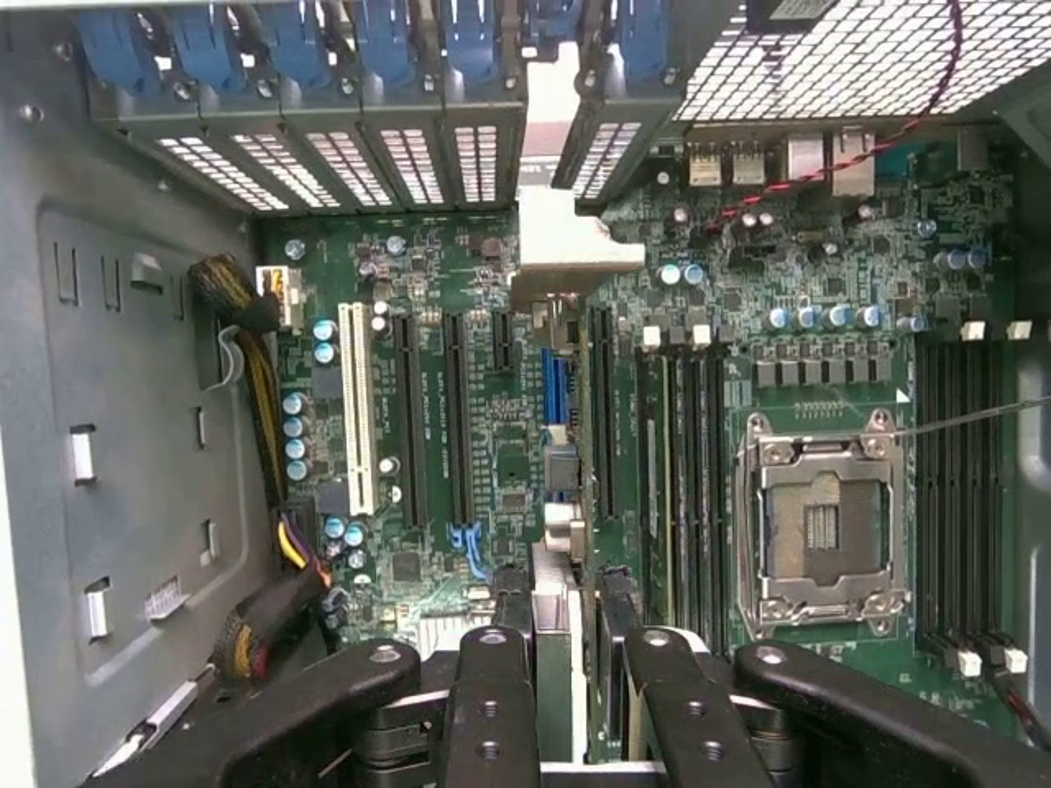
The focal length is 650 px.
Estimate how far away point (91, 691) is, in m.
0.150
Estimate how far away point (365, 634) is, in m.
0.277
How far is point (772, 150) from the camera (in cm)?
26.2
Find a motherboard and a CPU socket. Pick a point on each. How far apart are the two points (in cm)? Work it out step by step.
Motherboard: at (725, 419), depth ≈ 27.7 cm
CPU socket: at (818, 508), depth ≈ 28.1 cm
Offset across the image ≈ 5.7 cm
Depth offset = 28.1 − 27.7 = 0.4 cm
Straight-line distance = √(offset across the image² + depth offset²) = √(5.7² + 0.4²) = 5.7 cm
